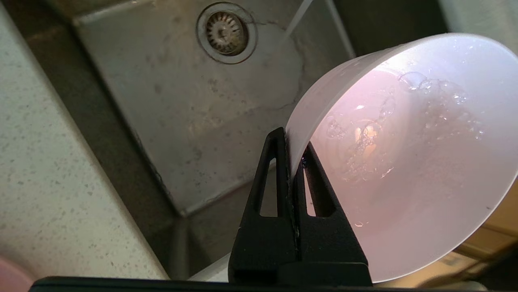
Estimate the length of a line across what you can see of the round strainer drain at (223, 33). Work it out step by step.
Real size ≈ 11.4 cm
Opposite edges: (197, 33), (257, 33)
Size in the image = 257 − 197 = 60 px
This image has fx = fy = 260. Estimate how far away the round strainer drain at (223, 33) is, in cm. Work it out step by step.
Depth = focal length × real size ÷ size in the image = 260 × 11.4 ÷ 60 = 49.4 cm
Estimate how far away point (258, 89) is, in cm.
50.7
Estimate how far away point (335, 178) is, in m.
0.172
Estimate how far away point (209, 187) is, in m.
0.492
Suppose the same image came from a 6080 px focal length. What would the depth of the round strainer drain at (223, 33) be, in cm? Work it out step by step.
Depth = focal length × real size ÷ size in the image = 6080 × 11.4 ÷ 60 = 1155.2 cm
